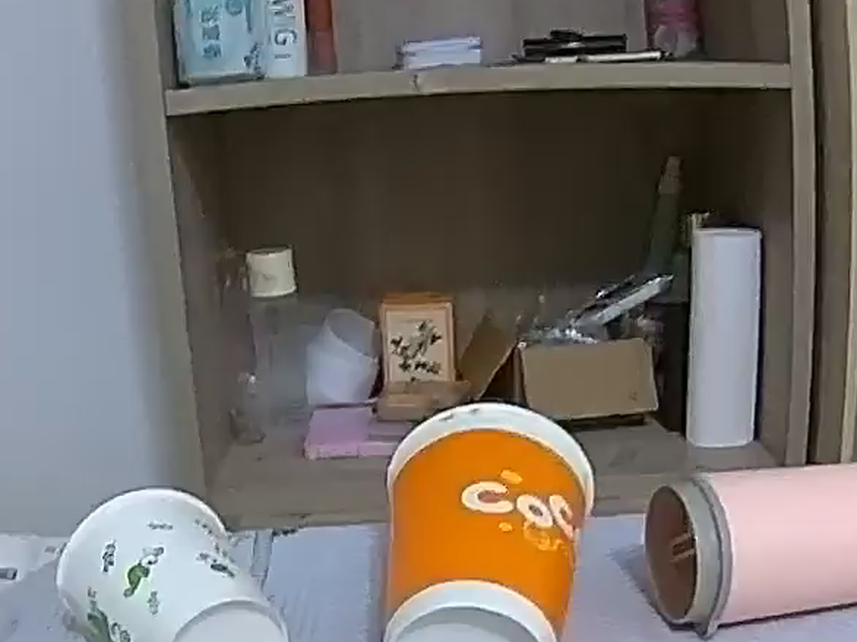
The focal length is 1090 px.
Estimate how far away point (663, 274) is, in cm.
98.7
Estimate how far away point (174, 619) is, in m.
0.38
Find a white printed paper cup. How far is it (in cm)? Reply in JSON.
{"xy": [149, 576], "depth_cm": 39.9}
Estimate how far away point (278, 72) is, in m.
0.78
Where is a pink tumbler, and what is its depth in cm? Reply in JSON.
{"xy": [759, 543], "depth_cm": 40.7}
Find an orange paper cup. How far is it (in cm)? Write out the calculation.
Location: (492, 490)
Edges: (388, 569), (574, 576)
Size in the image = √((574 - 388)² + (576 - 569)²) = 186 px
True size ≈ 6.8 cm
Distance = focal length × true size / size in the image = 1090 × 6.8 / 186 = 39.8 cm
